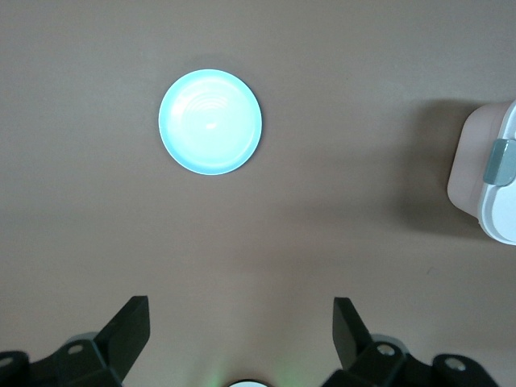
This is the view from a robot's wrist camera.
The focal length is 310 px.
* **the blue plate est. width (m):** 0.19
